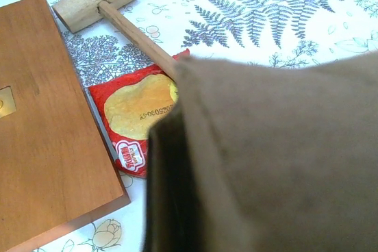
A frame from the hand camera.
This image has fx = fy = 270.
**What left-right shift would put the TCP in line with the wooden block at 34,125?**
10.6 cm left

**In its own camera frame, must the tool tip rise or drop to point straight at the red snack packet at 139,120?**
up

**Tell me the sideways distance I'd have to cover to line up with the red snack packet at 139,120.**
3.2 cm left

**up or down in the picture so the gripper points at the wooden mallet at 95,6**
up

**Along the gripper's pointing direction, would the red snack packet at 139,120 lie beyond a 7 cm advance? Write 1 for yes and 0 for no.**
1

**The wooden block at 34,125: does the gripper go up or down in its camera picture to point straight at it?**
up

**Which way should the end effector shift to line up with the wooden mallet at 95,6, left or right?**
left

**remaining gripper advance to the wooden mallet at 95,6?**
around 18.8 cm

